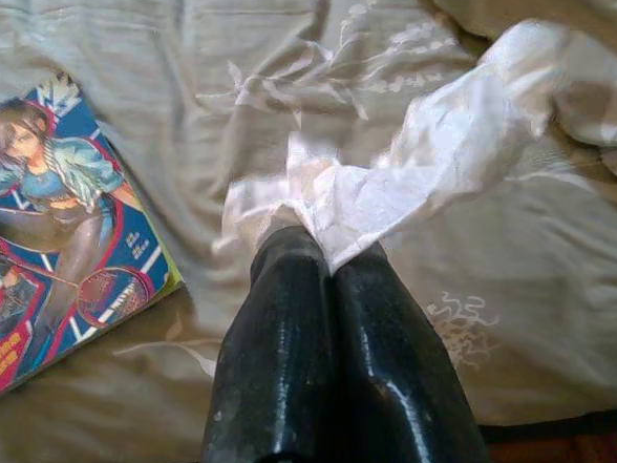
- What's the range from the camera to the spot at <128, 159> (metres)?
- Roughly 0.311 metres from the viewpoint.
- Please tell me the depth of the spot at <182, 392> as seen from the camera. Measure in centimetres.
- It's roughly 27.2 centimetres from the lens.
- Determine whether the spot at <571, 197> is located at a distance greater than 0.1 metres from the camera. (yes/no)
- Yes.
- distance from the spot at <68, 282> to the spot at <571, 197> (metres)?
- approx 0.364 metres
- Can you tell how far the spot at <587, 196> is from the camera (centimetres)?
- Roughly 31.8 centimetres.
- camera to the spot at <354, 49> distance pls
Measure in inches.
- The camera is 14.4 inches from the spot at <354, 49>.
